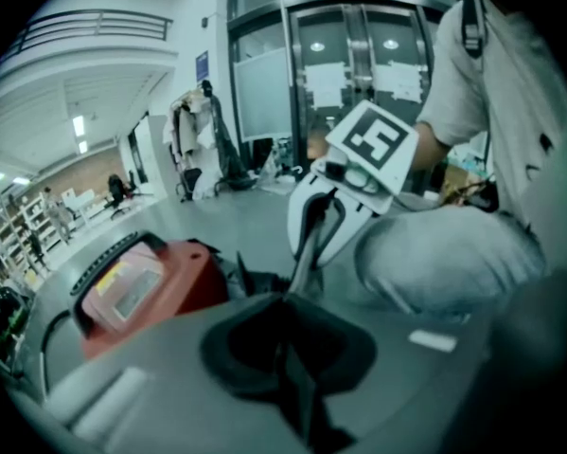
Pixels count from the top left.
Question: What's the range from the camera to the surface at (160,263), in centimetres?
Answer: 12.8 centimetres

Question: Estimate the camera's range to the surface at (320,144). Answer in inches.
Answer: 63.7 inches

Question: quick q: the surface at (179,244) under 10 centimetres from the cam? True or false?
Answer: false

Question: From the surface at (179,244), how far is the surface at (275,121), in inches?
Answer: 84.0 inches

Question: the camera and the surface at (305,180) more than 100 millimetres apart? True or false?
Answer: true

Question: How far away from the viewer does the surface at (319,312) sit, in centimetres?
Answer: 6.9 centimetres

